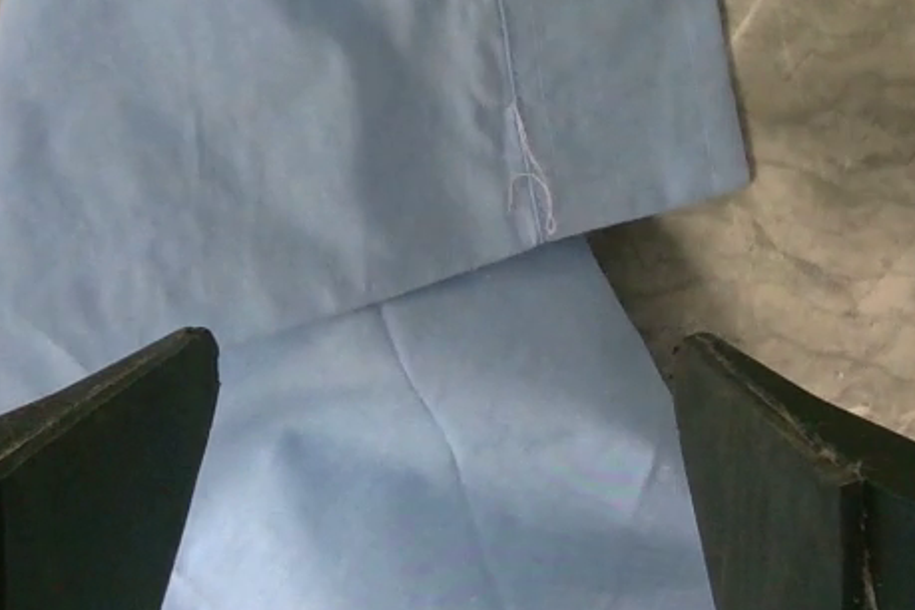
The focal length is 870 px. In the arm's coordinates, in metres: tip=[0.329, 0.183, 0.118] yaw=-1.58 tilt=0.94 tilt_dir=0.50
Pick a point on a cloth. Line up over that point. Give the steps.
Cloth: pixel (353, 64)
Spot straight below the gripper: (674, 280)
Offset right in the image: about -0.052 m
Offset up in the image: about 0.056 m
Image right, in the arm's axes = (cos(yaw), sin(yaw)) = (cos(-1.58), sin(-1.58)) = (-0.009, -1.000)
Image up, in the arm's axes = (-sin(yaw), cos(yaw)) = (1.000, -0.009)
Move = offset right * image right + offset up * image up = -0.052 * (-0.009, -1.000) + 0.056 * (1.000, -0.009) = (0.056, 0.051) m
Target = tip + move = (0.329, 0.183) + (0.056, 0.051) = (0.385, 0.234) m
Length of the move = sqrt(0.056^2 + 0.051^2) = 0.076 m
Lined up before moving (within 0.02 m)? 0.076 >= 0.02, so no
